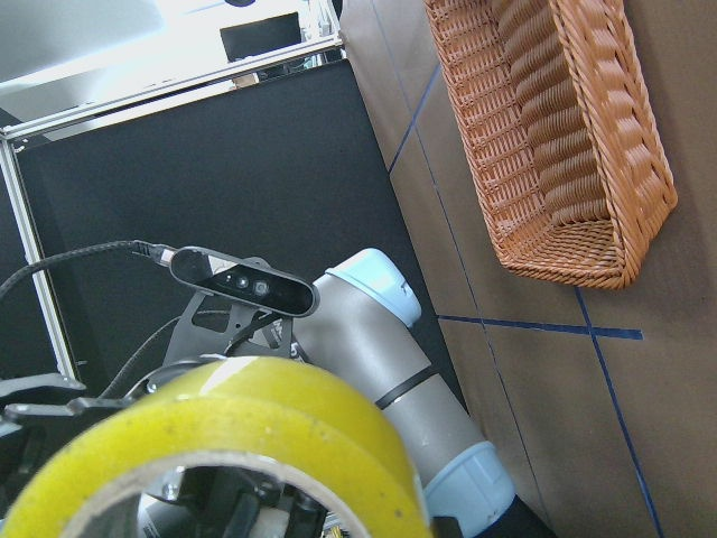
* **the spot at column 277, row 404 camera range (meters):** 0.106
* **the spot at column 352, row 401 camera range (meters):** 0.127
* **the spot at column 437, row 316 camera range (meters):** 1.350
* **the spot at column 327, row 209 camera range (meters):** 1.380
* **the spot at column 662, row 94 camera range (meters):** 0.355
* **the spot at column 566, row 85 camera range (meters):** 0.449
